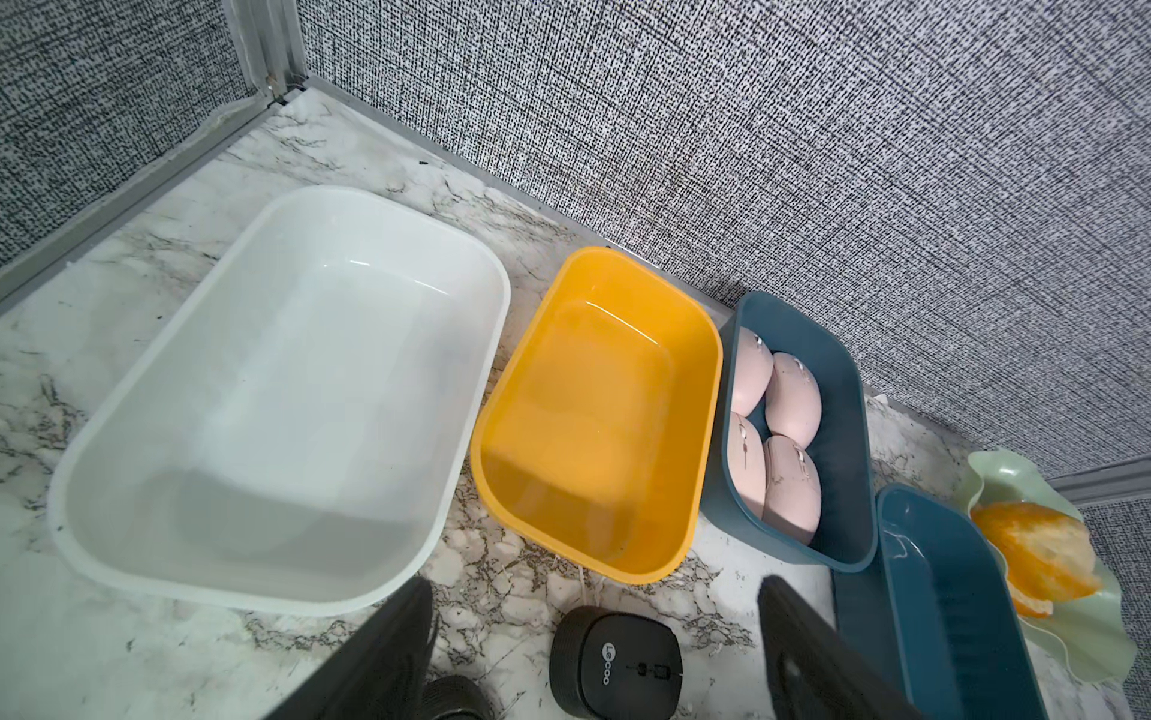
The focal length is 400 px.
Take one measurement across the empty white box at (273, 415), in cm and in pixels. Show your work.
Actual span ~ 24.5 cm
Edge pixels: (216, 605), (343, 186)
Span in pixels = sqrt((343 - 216)**2 + (605 - 186)**2) = 438 px
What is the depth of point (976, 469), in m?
0.46
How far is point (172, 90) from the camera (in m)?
0.34
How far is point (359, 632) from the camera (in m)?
0.07
